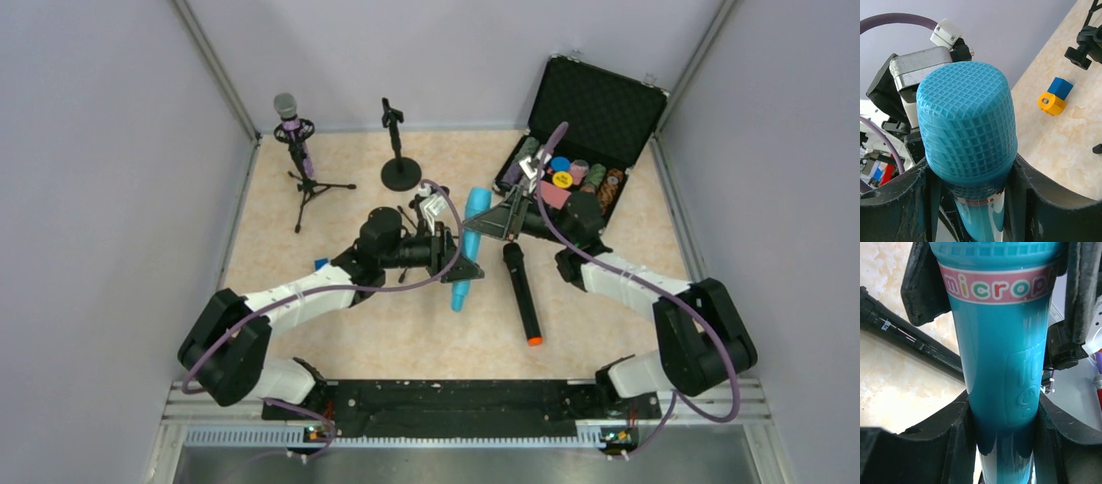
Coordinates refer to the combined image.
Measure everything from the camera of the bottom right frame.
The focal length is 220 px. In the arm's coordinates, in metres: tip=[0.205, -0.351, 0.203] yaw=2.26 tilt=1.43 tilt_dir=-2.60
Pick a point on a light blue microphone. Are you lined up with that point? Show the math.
Light blue microphone: pixel (1003, 353)
Spot straight below the gripper: (897, 431)
Error right in the image ≈ -0.054 m, ignoring height (the point only appears right of the landing spot because of the viewpoint)
Error up in the image ≈ -0.017 m, ignoring height (the point only appears above the landing spot because of the viewpoint)
Image right, in the arm's axes = (cos(yaw), sin(yaw)) = (cos(2.26), sin(2.26)) = (-0.636, 0.772)
Image up, in the arm's axes = (-sin(yaw), cos(yaw)) = (-0.772, -0.636)
Move = error right × image right + error up × image up = -0.054 × (-0.636, 0.772) + (-0.017) × (-0.772, -0.636) = (0.047, -0.031) m
New position = tip + move = (0.205, -0.351) + (0.047, -0.031) = (0.252, -0.382) m
Length of the move = √(0.047² + (-0.031)²) = 0.056 m
Lined up (within 0.02 m)? 0.056 ≥ 0.02, so no
